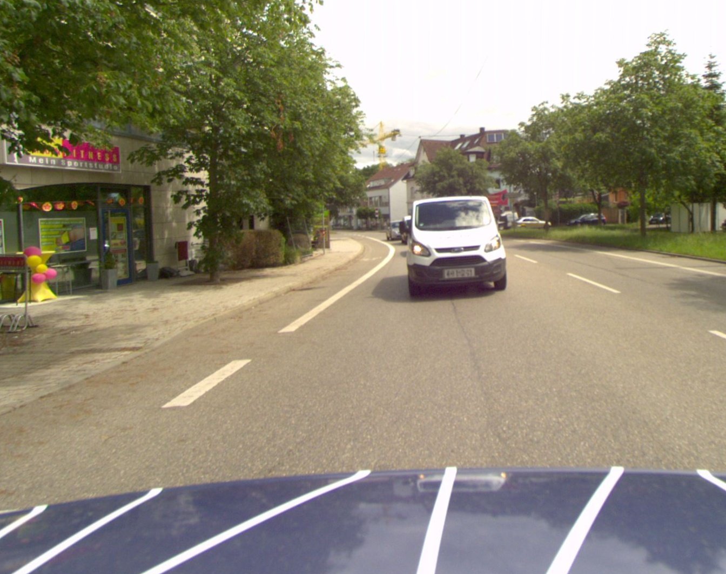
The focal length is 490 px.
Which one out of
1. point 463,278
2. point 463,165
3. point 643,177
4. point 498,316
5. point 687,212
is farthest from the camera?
point 463,165

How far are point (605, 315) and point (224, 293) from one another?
32.8 ft

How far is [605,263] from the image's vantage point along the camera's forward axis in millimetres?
14817

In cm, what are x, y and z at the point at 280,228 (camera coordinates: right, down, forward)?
(-345, -271, 2299)

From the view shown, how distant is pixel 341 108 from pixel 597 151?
41.3 feet

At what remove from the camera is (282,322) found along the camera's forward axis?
31.3ft

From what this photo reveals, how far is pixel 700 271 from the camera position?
11970mm

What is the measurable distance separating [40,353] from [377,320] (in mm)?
5021

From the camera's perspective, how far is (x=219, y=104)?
13651 millimetres

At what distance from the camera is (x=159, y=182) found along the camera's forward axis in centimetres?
1441

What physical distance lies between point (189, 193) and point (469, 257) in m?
12.2

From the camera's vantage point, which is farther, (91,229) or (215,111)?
(91,229)

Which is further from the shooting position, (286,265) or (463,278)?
(286,265)

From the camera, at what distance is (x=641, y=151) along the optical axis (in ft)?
56.7

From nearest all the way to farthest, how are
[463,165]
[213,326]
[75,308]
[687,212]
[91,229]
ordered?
[213,326], [75,308], [91,229], [687,212], [463,165]

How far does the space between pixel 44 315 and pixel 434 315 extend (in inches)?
329

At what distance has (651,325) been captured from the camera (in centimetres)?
662

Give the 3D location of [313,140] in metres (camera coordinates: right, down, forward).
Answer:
(-1.54, -4.96, 16.76)

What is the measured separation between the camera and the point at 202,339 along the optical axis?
8.83m

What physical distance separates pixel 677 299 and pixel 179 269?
48.8 ft

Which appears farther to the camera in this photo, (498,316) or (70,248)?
(70,248)

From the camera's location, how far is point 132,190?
15.7 meters

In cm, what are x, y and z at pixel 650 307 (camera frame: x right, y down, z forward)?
(496, 39, 782)
